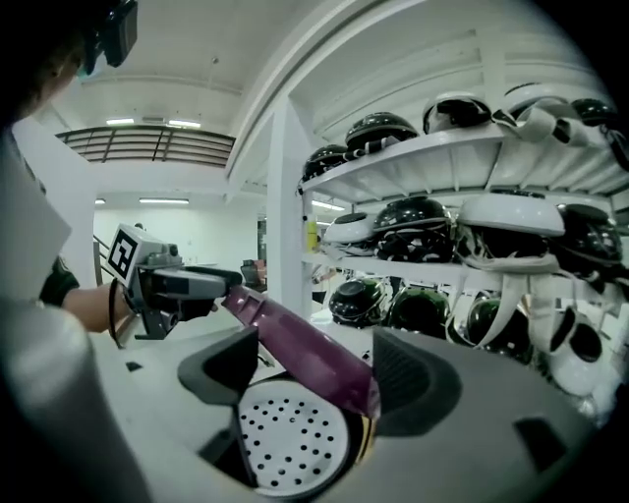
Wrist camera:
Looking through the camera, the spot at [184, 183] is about 2.23 meters away.
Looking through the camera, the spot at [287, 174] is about 0.84 meters away.
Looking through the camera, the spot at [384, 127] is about 0.41 meters away.
